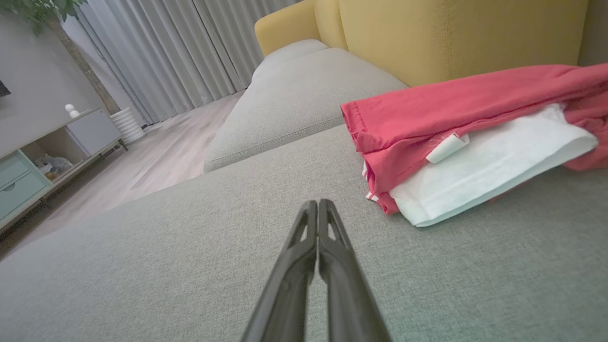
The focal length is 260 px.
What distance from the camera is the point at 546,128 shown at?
16.2 centimetres

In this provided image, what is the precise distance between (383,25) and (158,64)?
3.528 metres

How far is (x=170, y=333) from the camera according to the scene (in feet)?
0.608

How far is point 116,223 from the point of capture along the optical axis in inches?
15.36

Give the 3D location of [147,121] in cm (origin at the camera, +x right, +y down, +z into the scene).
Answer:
(-221.4, -69.4, 375.8)

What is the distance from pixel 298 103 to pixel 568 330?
24.79 inches

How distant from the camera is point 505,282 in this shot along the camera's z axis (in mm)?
139

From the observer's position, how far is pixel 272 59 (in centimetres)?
203.3

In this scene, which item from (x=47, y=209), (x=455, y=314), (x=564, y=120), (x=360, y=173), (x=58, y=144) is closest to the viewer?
(x=455, y=314)

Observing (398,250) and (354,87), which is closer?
(398,250)

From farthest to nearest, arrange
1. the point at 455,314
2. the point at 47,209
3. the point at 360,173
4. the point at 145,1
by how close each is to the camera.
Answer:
the point at 145,1 > the point at 47,209 > the point at 360,173 > the point at 455,314

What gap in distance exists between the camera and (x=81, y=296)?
0.845 ft

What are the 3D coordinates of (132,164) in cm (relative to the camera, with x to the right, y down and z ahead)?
(-147.2, -5.4, 226.4)

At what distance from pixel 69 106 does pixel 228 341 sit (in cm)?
330.4

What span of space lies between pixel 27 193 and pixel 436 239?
8.460 ft

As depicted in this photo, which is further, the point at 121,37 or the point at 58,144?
the point at 121,37

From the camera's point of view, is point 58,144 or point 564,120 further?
point 58,144

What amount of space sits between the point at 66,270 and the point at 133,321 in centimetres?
19.2

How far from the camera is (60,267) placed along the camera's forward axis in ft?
1.080

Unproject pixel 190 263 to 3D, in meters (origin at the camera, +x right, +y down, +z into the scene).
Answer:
(-0.106, 0.087, 0.240)

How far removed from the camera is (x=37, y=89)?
8.027 feet

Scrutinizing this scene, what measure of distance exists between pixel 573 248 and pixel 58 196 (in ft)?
10.416

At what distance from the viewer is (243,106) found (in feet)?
2.839
